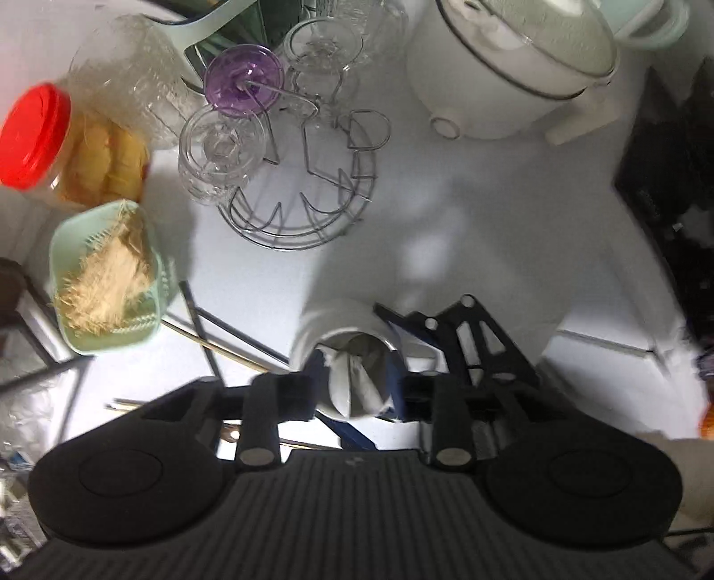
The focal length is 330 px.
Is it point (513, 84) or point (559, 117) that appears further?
point (559, 117)

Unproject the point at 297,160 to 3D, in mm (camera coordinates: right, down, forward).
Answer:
(-61, -123, 325)

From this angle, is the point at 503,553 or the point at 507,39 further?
the point at 507,39

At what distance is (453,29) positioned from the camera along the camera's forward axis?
0.207 m

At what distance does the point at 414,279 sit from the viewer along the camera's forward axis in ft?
1.126

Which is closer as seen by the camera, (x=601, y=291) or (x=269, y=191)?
(x=269, y=191)

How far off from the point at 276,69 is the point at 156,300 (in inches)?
8.23

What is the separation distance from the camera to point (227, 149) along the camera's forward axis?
206 millimetres

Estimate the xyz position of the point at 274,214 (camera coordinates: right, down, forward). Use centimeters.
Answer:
(-8.2, -6.6, 32.5)

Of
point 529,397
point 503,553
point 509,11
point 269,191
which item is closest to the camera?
point 503,553

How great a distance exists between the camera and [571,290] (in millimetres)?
370

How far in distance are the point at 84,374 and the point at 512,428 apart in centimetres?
44.2

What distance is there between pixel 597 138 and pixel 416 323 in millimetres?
432

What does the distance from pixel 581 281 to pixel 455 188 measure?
0.215 m

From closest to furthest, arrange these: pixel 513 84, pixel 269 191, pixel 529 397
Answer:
pixel 529 397 → pixel 513 84 → pixel 269 191

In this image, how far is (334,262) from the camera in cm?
33.3

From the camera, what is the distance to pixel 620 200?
0.382 meters

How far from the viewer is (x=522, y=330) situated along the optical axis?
0.361 metres

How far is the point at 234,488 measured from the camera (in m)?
0.049

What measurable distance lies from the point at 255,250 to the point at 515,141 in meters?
0.329

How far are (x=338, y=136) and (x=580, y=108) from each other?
0.871 ft

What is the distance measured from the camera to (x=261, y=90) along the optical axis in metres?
0.202

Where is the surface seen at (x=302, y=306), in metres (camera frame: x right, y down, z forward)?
(-0.054, 0.025, 0.330)
